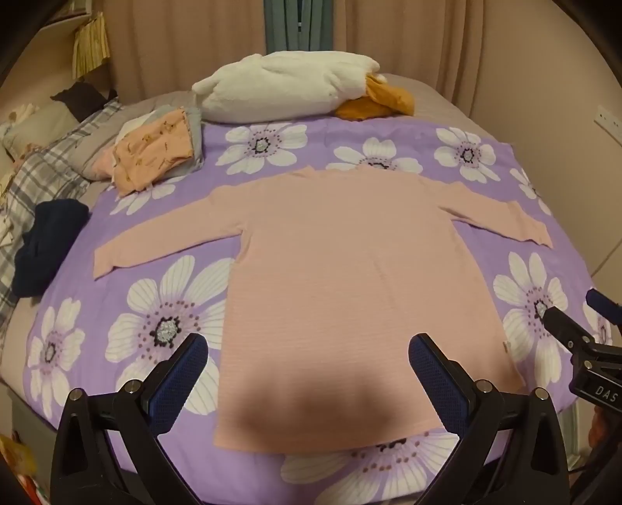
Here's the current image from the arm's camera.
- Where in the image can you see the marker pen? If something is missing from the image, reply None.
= None
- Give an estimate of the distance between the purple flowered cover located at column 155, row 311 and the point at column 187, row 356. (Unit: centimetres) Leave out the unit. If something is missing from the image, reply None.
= 28.5
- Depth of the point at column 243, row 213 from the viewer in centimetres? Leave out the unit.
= 42.0
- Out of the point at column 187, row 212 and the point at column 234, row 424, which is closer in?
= point at column 234, row 424
